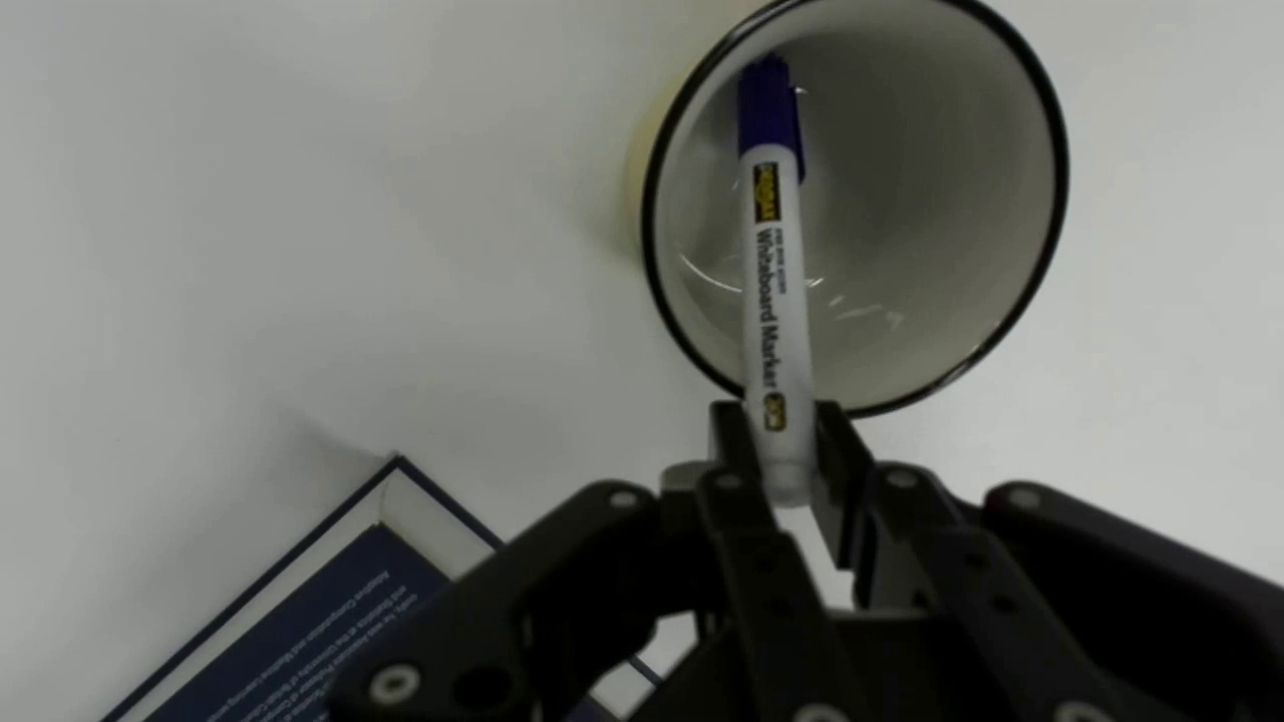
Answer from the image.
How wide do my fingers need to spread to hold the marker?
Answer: approx. 1.4 cm
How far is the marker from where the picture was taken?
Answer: approx. 16.8 cm
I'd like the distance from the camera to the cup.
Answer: approx. 21.1 cm
